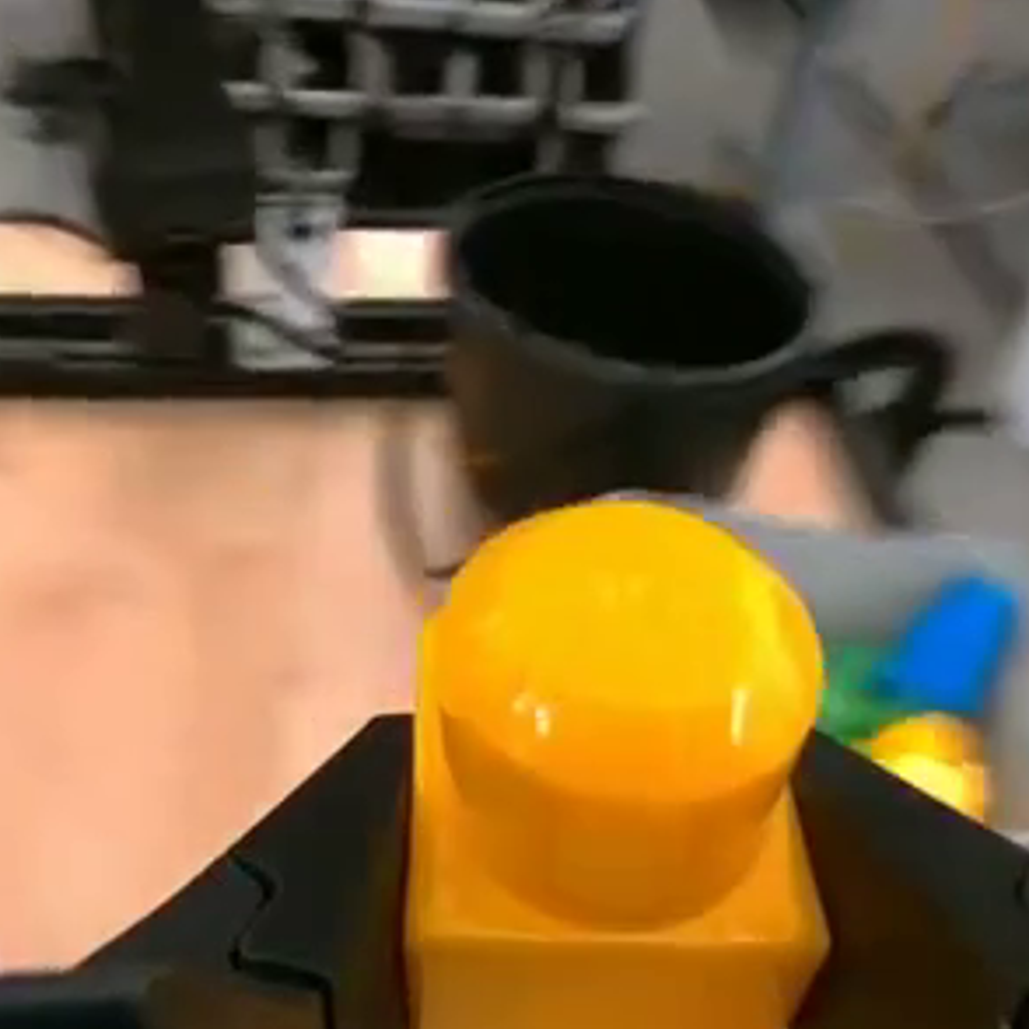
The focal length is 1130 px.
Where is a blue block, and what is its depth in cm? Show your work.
Pixel: (950, 652)
Edge pixels: (906, 628), (1002, 663)
Size in the image = sqrt((1002 - 906)^2 + (663 - 628)^2) = 102 px
Real size: about 3.9 cm
Distance = focal length * real size / size in the image = 1130 * 3.9 / 102 = 43.2 cm
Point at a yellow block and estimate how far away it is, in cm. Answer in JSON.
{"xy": [614, 911], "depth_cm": 7.7}
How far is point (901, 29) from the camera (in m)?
3.239
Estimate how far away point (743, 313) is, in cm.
55.3
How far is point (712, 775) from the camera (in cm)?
7.2
